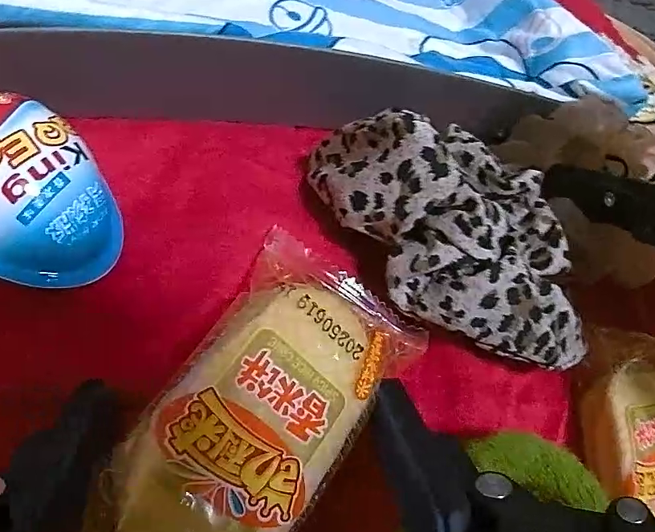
> Please tell me the depth of the point at (648, 431) as seen from the camera. Answer in inches. Answer in JSON.
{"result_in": 5.4}
> Please tell me the depth of the point at (411, 22) as seen from the camera. Answer in inches. Answer in JSON.
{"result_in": 10.5}
> Please tell me the depth of the point at (501, 469) as seen from the camera. Answer in inches. Answer in JSON.
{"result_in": 4.5}
> Please tell me the depth of the point at (256, 346) as seen from the camera. Answer in inches. Answer in JSON.
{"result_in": 4.1}
> Please tell me the depth of the point at (93, 146) as seen from the camera. Answer in inches. Answer in JSON.
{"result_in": 5.9}
> Please tell me the depth of the point at (475, 490) as seen from the camera. Answer in inches. Answer in JSON.
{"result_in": 3.1}
> Please report the distance between the lens and the point at (332, 87). Answer in inches. Answer in JSON.
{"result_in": 6.9}
